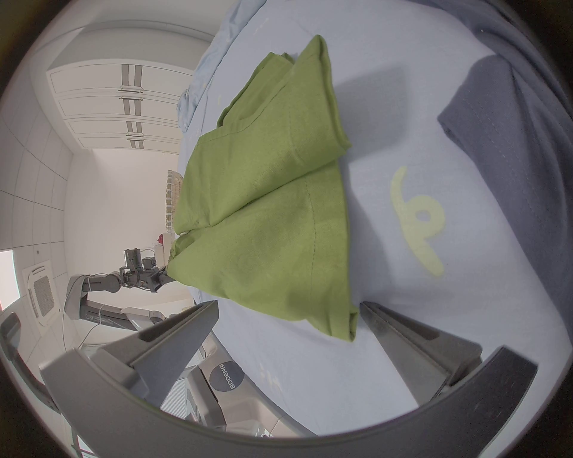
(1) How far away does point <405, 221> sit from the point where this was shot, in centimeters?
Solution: Its depth is about 6.1 cm.
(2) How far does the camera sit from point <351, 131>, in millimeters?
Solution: I'd estimate 75 mm.
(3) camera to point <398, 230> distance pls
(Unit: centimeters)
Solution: I'd say 6.3 cm.
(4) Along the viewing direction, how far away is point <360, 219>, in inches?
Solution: Approximately 3.0 in.
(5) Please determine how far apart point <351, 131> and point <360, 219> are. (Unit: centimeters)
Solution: It's about 5.0 cm.
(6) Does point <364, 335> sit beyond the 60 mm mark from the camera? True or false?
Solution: True
